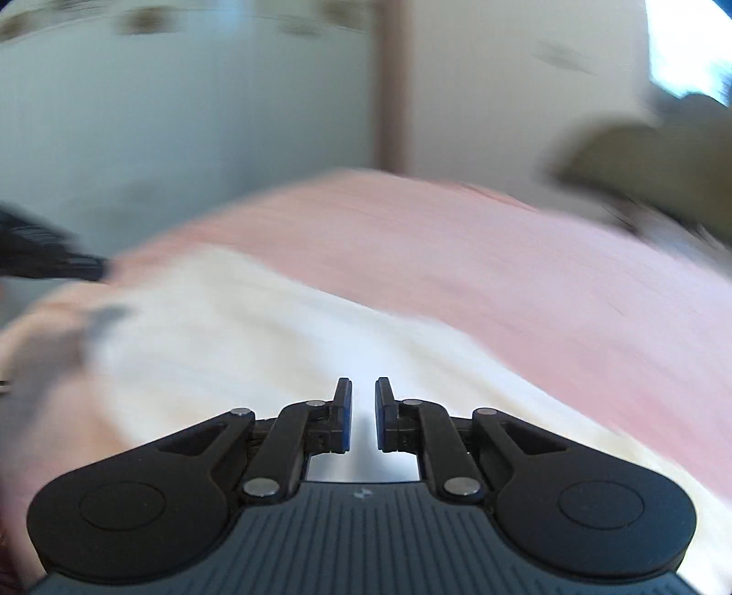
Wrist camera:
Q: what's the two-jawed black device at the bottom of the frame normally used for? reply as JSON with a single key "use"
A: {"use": "gripping and picking up objects"}
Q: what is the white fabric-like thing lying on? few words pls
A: a pink surface
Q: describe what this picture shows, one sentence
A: A black gripper points at a blurry white cloth-like item spread on a pink surface, with pale walls or panels, an olive-green rounded shape and a bright opening in the background.
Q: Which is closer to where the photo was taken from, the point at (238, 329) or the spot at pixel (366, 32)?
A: point at (238, 329)
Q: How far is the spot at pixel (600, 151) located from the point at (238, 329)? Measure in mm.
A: 1433
